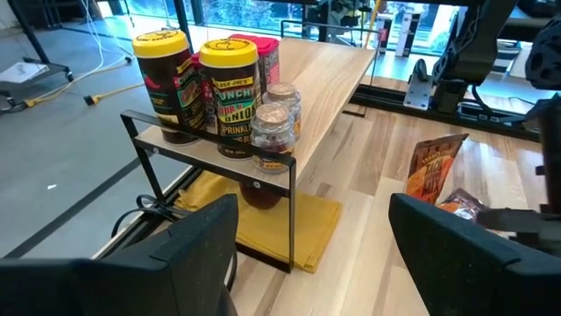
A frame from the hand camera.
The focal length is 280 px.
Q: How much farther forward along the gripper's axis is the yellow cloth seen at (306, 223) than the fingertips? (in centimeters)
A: About 25.1 centimeters.
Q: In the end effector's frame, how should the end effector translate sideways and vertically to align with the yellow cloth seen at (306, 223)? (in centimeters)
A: Right: 2.2 centimeters and down: 16.5 centimeters.
